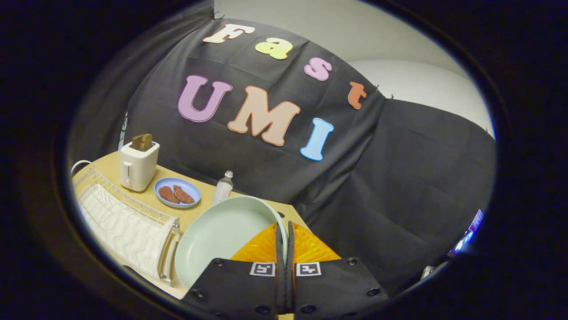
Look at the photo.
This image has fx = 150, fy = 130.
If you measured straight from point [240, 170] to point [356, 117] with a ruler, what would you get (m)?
Approximately 1.012m.
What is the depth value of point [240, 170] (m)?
Approximately 0.856m.
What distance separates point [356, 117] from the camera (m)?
Approximately 1.046m.
